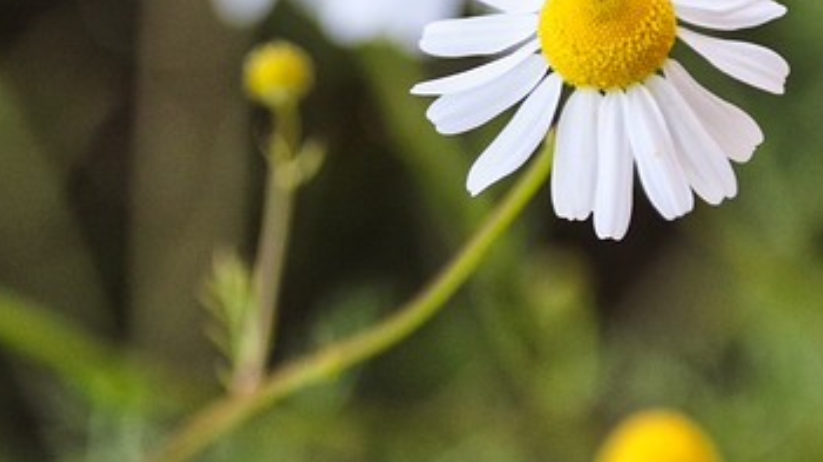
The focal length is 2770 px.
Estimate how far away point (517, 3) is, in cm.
15.7
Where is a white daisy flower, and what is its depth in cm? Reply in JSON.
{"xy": [606, 66], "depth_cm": 15.4}
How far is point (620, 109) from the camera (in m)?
0.15
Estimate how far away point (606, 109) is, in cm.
15.6
